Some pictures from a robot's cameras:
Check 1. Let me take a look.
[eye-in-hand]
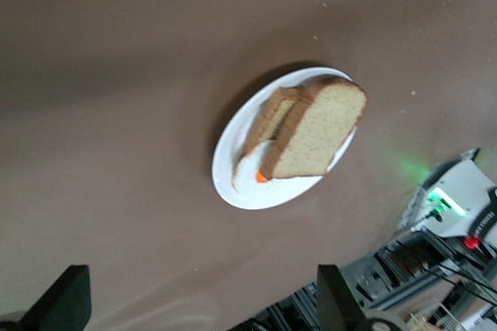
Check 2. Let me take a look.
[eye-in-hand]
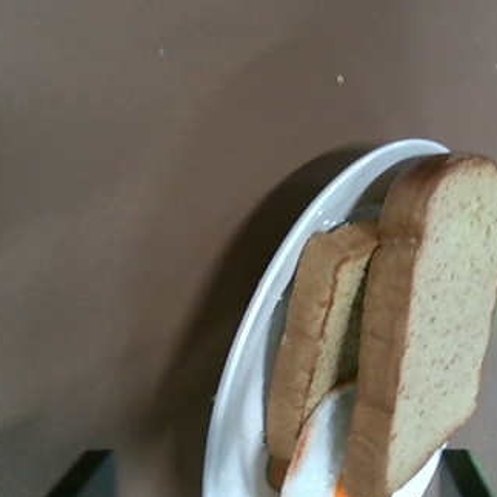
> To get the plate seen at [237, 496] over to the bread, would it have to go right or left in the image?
right
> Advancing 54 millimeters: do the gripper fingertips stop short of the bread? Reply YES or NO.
YES
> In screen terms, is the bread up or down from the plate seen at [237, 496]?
up
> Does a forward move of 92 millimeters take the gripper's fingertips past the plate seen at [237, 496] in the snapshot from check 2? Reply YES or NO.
YES
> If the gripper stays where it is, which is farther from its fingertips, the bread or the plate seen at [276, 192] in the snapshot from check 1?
the plate
